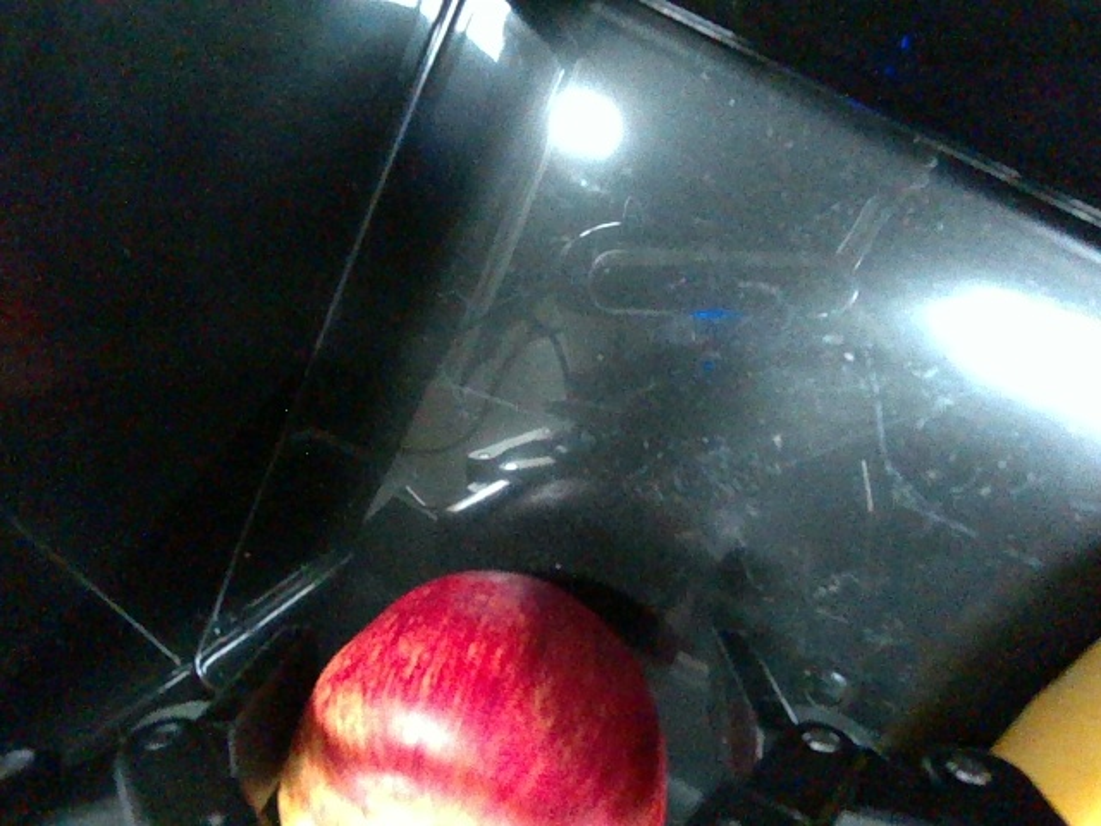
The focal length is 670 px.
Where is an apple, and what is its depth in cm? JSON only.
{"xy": [487, 704], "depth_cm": 11.6}
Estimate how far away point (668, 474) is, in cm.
15.4
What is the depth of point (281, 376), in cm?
16.7
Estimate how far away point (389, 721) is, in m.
0.12
